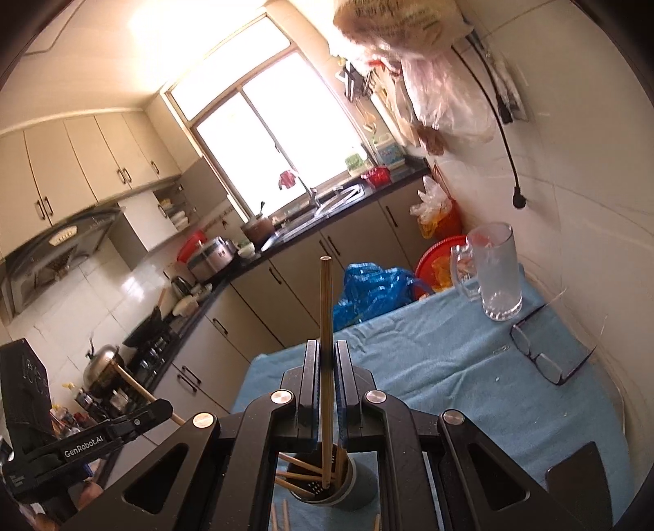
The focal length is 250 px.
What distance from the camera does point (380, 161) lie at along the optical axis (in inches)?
60.82

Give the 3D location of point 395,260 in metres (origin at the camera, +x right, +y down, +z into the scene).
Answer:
(0.434, -0.126, 1.435)

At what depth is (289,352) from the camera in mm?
628

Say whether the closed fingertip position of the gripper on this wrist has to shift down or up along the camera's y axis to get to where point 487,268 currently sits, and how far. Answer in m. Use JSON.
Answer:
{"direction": "up", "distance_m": 0.058}

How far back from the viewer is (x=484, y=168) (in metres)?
0.556

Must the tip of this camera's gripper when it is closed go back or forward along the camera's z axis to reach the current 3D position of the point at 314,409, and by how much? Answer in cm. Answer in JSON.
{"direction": "back", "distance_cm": 5.2}

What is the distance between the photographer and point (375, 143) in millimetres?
1478

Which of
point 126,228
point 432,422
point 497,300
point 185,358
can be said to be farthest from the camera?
point 126,228

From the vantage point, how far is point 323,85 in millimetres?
1466

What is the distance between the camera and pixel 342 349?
0.368ft

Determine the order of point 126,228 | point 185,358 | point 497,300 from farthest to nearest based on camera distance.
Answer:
point 126,228 > point 185,358 > point 497,300

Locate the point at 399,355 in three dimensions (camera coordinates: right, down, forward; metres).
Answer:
(0.143, 0.135, 0.435)

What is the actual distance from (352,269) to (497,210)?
572 mm

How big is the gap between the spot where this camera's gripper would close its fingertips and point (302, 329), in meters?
1.698

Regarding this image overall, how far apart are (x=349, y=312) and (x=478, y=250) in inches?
24.02

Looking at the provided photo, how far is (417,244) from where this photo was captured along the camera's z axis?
1.366 m

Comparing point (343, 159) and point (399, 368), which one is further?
point (343, 159)

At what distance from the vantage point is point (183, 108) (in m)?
1.583

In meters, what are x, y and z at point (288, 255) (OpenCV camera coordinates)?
(-0.204, -0.159, 1.502)

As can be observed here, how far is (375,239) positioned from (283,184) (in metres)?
0.739

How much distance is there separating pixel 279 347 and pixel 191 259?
0.924 metres

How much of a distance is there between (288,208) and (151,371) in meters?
1.568

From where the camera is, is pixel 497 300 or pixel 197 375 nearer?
pixel 497 300

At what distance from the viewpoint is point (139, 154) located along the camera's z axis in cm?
135.8

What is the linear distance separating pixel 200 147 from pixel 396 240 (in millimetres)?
1778

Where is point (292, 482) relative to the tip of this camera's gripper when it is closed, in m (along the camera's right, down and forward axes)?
(-0.037, 0.199, 0.096)
